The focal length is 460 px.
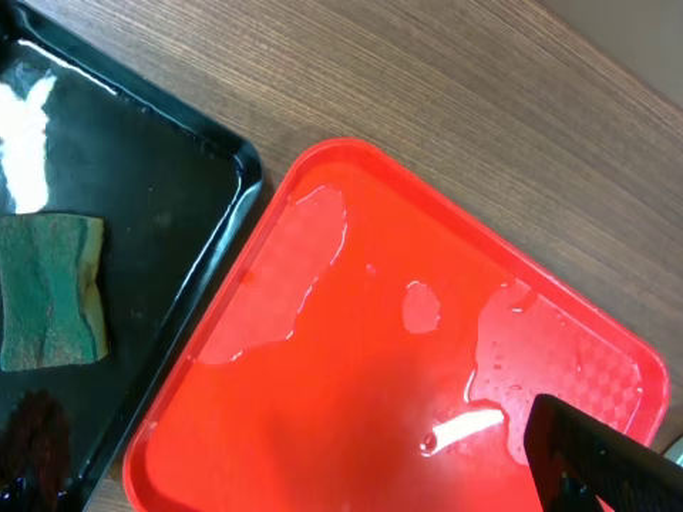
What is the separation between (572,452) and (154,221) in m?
0.277

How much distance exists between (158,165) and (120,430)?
0.177 metres

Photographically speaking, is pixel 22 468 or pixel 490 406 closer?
pixel 22 468

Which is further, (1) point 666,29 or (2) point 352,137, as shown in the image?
(1) point 666,29

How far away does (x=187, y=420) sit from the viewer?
1.021ft

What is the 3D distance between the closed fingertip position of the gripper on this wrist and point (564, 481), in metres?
0.051

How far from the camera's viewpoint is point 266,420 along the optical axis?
1.088 feet

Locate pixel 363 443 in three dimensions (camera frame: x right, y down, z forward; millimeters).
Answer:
(16, 145, 359)

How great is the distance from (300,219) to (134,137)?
4.95 inches

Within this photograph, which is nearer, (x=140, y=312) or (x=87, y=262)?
(x=87, y=262)

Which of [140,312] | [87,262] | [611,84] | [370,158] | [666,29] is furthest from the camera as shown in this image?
[611,84]

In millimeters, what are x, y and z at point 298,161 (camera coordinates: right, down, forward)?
(-30, -65, 315)

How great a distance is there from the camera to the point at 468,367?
389mm

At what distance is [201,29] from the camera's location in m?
0.308

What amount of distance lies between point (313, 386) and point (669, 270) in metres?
0.360

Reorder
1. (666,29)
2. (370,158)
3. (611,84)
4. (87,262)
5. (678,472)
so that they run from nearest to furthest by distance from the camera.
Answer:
(678,472) → (87,262) → (370,158) → (666,29) → (611,84)

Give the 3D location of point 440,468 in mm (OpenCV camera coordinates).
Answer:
(80, 174, 384)

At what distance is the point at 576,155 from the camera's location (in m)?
0.421

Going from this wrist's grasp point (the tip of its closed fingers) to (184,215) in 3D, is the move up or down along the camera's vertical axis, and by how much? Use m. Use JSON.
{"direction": "up", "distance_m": 0.061}

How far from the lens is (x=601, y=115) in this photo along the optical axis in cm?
42.8

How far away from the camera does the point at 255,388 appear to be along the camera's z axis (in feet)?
1.074

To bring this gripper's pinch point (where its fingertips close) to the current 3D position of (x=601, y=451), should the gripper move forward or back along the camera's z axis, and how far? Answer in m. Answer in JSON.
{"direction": "back", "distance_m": 0.018}

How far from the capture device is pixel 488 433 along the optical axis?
0.398m

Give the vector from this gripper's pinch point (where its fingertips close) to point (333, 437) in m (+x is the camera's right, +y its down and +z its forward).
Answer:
(0.004, 0.104, 0.256)

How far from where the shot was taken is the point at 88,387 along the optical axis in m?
0.287

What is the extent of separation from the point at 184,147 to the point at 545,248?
308 mm

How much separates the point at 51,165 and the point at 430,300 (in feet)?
0.940
